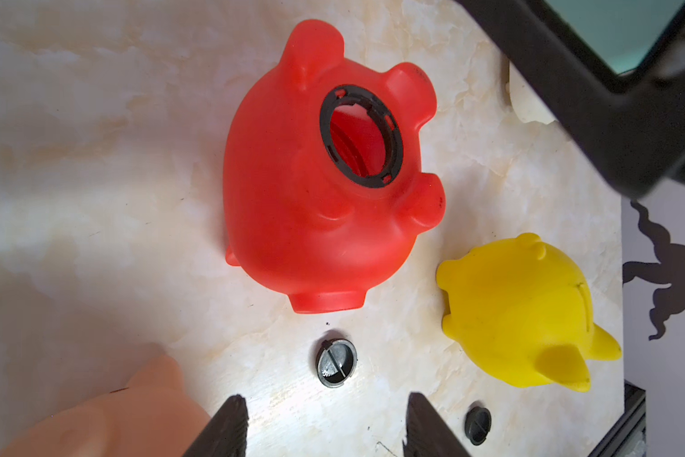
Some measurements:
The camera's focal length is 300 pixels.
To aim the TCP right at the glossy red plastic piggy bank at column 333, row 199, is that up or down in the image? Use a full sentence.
To point straight at the glossy red plastic piggy bank, the robot's hand shifts in its camera picture up.
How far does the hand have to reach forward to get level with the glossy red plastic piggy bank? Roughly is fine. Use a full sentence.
Only counting the approach direction, the glossy red plastic piggy bank is forward of the fingertip plane by 5 centimeters.
